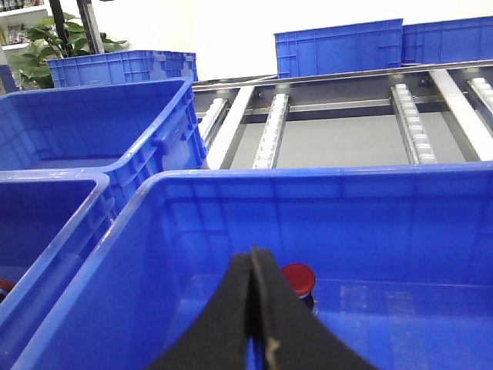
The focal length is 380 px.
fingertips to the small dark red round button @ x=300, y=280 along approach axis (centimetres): 21.3
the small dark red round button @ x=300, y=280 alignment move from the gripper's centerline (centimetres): right 5.2, down 15.4
